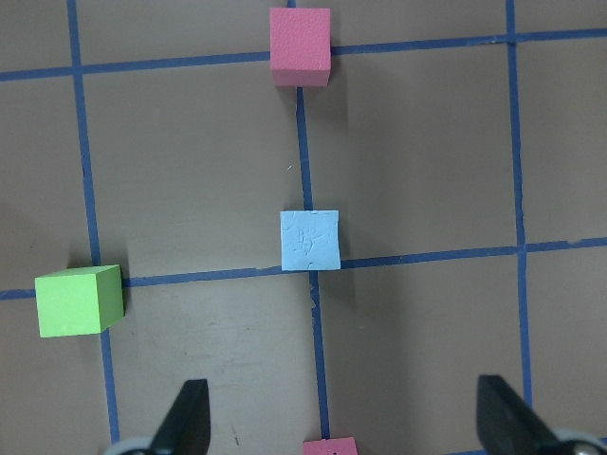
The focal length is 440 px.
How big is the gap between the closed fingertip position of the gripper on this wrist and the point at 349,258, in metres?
0.340

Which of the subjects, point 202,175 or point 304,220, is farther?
point 202,175

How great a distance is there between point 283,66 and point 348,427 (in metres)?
0.400

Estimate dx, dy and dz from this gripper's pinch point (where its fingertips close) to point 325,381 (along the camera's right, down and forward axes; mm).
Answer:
(10, 117, 344)

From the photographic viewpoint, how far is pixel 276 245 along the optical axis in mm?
495

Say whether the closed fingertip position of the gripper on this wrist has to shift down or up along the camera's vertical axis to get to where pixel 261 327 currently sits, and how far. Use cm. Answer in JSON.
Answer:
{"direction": "down", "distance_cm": 5.4}

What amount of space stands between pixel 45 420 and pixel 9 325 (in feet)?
0.379

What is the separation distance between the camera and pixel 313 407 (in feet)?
1.657

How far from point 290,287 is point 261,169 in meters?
0.137

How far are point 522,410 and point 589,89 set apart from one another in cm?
50.2

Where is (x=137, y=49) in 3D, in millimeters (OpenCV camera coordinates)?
(-183, -196, 479)

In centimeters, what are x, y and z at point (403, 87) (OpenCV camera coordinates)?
(10.8, -15.8, 48.9)

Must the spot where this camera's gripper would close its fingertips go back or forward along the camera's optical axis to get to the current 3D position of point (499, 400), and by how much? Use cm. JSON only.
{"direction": "back", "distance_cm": 3.2}

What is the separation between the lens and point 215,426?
504 mm

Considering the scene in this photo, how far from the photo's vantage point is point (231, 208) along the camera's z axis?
0.491 metres

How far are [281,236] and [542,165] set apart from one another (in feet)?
1.011

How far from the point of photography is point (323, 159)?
491 millimetres

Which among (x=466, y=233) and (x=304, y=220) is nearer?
(x=304, y=220)

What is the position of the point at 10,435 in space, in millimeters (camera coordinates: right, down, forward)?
(-337, 236, 498)

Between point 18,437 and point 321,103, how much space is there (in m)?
0.511

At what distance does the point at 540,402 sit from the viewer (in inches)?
20.16

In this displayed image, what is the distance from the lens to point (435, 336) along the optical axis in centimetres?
50.5

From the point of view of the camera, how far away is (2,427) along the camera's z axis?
497 mm

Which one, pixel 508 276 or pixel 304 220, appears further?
pixel 508 276

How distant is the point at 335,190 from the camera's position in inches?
19.42
